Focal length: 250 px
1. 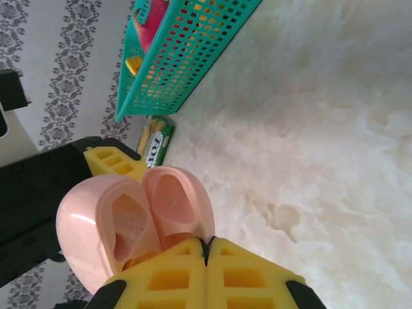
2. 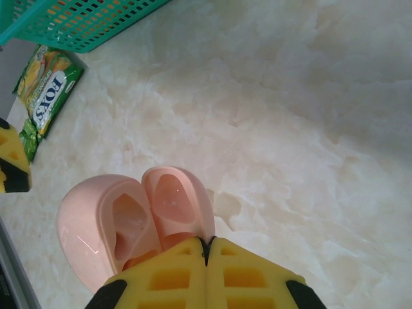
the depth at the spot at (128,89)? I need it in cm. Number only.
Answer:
33.0
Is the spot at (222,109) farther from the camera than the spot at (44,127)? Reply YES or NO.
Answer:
NO
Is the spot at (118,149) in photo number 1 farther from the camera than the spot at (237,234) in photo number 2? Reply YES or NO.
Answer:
NO
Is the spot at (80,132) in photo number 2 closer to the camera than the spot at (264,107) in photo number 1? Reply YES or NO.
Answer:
NO
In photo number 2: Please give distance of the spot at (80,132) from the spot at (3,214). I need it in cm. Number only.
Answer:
24.4
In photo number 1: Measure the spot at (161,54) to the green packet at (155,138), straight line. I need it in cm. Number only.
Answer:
20.1
